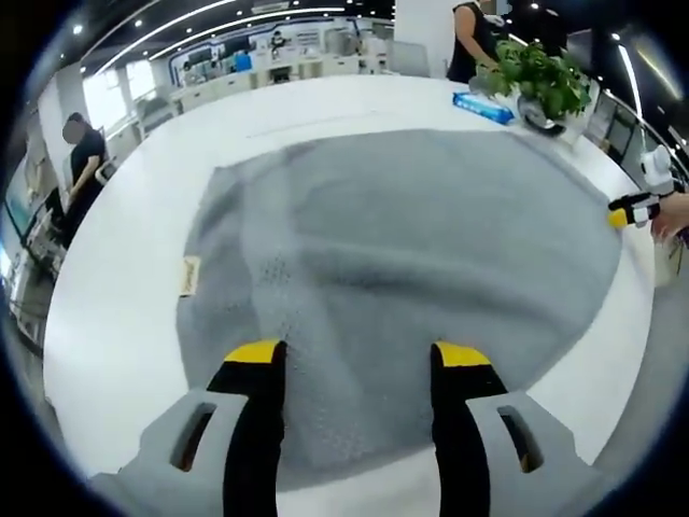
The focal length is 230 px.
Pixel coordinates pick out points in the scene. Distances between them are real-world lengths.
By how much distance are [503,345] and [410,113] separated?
16.96 inches

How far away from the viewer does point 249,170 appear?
24.3cm

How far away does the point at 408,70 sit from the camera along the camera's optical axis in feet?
5.531

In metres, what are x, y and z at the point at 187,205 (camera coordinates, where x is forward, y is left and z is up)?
(0.213, 0.195, 0.053)

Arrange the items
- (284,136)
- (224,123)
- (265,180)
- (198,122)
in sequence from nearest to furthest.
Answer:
(265,180)
(284,136)
(224,123)
(198,122)

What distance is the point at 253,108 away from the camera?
46.6 centimetres

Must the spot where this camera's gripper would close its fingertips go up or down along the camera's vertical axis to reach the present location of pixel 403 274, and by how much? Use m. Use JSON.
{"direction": "up", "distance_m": 0.035}

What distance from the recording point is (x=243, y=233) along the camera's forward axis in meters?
0.175

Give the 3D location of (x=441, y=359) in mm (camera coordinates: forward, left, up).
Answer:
(89, -39, -49)

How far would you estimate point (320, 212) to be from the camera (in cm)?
18.8

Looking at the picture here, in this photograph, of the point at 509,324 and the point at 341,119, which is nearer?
the point at 509,324

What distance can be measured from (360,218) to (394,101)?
0.426 metres

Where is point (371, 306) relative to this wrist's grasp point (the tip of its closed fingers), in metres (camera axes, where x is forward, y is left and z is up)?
(0.010, -0.013, 0.017)

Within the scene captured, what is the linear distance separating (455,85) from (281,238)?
3.517ft

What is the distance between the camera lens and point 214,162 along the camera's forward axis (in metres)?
0.276

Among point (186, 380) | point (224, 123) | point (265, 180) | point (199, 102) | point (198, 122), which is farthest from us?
point (199, 102)

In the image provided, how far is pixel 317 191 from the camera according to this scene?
20.6 centimetres

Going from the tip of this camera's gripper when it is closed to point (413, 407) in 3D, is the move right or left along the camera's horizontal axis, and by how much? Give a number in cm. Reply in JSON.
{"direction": "right", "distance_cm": 3.4}

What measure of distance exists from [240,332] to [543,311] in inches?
8.37

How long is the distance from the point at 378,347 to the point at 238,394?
7.8cm

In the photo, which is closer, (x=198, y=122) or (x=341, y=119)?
(x=341, y=119)

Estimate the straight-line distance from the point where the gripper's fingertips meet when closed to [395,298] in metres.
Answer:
0.037

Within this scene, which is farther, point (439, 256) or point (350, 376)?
point (439, 256)

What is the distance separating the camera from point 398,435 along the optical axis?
86mm

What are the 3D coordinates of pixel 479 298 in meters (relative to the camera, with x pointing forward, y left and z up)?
(0.134, -0.084, -0.032)

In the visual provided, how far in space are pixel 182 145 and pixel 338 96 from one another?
0.392m

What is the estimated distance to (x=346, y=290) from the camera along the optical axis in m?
0.142
